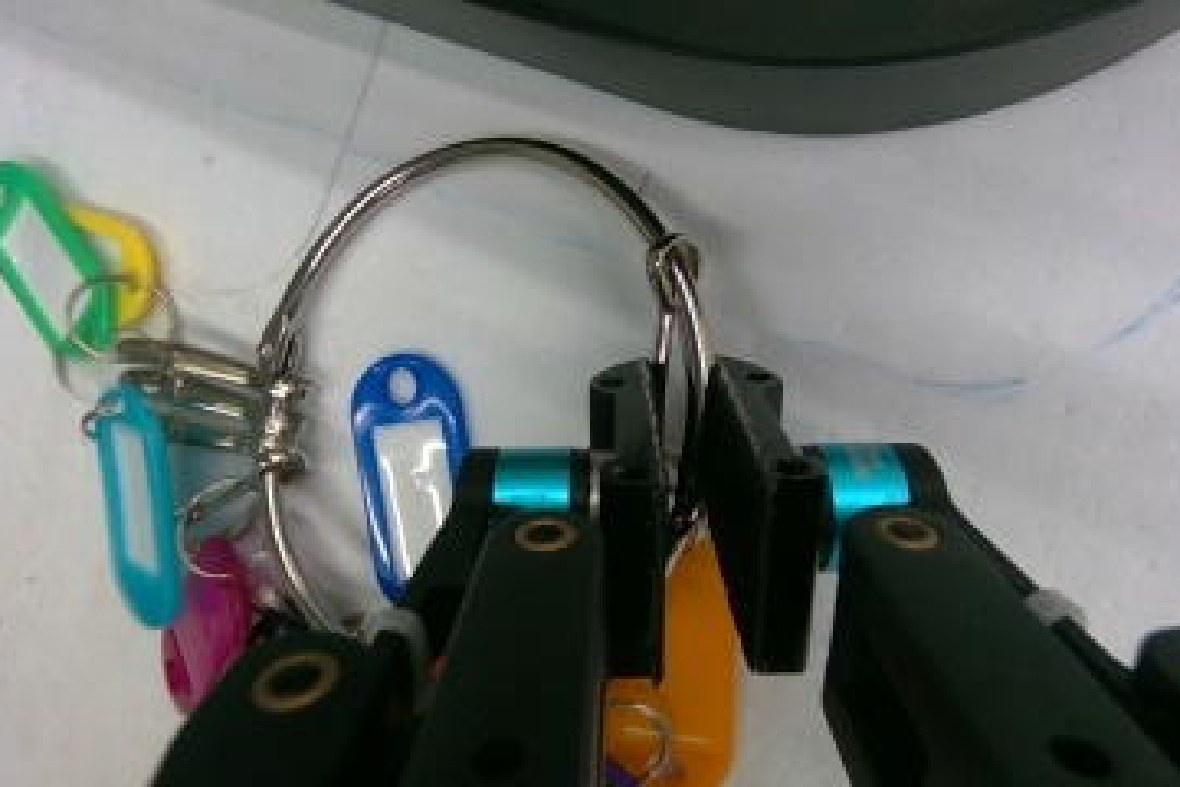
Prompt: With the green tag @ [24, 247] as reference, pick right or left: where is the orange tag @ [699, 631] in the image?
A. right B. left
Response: A

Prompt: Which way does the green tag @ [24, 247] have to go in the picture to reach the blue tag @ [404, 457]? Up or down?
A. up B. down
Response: B

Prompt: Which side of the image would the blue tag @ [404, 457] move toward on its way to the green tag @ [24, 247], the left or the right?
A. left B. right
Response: A

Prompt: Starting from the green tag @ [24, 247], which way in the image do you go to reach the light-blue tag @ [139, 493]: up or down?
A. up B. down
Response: B

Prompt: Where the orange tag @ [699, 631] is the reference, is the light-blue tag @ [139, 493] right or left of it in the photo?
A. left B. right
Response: A

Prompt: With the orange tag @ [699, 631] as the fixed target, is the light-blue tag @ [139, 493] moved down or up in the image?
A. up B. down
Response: B

